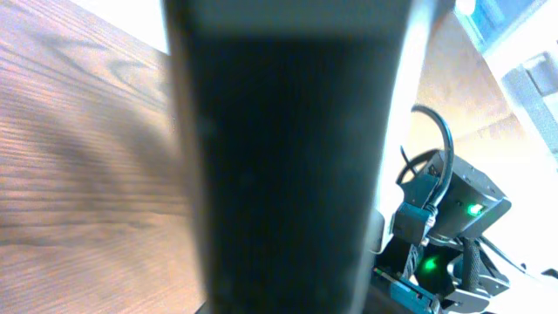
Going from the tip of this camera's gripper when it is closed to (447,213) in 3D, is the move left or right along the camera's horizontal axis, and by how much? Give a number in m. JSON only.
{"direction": "right", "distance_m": 0.129}

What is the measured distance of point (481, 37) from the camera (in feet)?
8.83

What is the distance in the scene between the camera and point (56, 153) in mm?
295

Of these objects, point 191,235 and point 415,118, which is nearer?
point 191,235

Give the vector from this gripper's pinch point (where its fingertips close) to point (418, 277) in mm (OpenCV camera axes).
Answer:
(122, 72, 152)

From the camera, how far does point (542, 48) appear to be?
7.838ft

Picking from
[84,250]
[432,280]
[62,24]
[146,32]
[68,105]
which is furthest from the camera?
[146,32]

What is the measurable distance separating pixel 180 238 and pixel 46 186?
183 millimetres

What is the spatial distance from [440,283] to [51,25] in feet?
1.73

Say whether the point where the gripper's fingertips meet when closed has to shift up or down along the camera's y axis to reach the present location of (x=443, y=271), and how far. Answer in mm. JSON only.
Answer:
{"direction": "down", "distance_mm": 64}

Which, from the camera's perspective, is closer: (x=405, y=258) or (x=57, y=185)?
(x=405, y=258)

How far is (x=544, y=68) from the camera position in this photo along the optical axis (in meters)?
2.59

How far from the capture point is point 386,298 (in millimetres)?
178

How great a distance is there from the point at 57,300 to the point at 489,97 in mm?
1147

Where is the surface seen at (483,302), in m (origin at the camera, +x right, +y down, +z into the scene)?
(0.174, 0.124, 0.241)

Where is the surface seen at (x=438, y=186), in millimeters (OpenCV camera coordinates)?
(114, 21, 205)

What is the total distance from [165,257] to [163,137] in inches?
8.00

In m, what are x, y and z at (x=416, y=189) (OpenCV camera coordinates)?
(0.099, 0.024, 0.207)

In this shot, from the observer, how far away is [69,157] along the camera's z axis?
1.010 ft

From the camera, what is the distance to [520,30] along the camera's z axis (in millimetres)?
1805

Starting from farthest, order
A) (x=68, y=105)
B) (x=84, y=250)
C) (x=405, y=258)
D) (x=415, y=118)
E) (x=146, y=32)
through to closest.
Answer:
(x=415, y=118) > (x=146, y=32) > (x=68, y=105) > (x=84, y=250) > (x=405, y=258)

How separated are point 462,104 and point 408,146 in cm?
21.8

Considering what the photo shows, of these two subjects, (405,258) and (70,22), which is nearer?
(405,258)

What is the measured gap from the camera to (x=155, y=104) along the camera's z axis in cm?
49.8

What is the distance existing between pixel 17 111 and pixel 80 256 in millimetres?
158

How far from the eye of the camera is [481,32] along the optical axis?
268.8 cm

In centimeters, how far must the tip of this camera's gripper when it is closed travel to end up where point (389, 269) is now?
13.5
